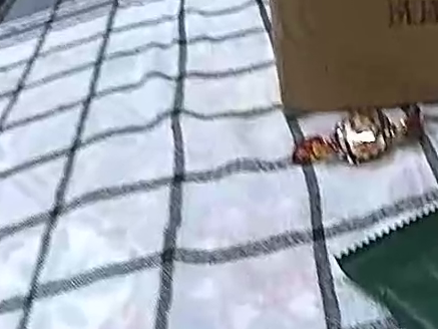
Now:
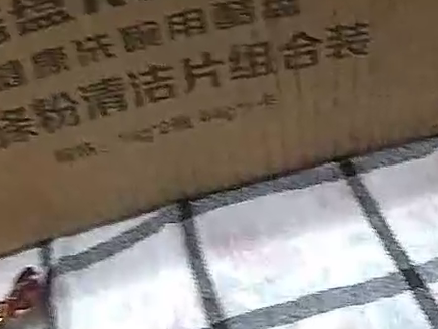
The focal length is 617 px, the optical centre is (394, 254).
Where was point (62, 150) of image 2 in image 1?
out of view
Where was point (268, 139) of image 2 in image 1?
out of view
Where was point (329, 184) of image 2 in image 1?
out of view
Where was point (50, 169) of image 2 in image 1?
out of view
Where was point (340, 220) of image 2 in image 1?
out of view
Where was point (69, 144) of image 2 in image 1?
out of view
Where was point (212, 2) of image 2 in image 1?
out of view
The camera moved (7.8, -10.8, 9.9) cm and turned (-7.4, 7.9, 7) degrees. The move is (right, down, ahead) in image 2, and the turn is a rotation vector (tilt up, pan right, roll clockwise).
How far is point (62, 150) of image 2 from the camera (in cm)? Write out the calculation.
In image 1: out of view, so can't triangulate
Depth ≈ 16.8 cm
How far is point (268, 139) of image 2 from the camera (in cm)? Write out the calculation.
In image 1: out of view, so can't triangulate
Depth ≈ 20.0 cm
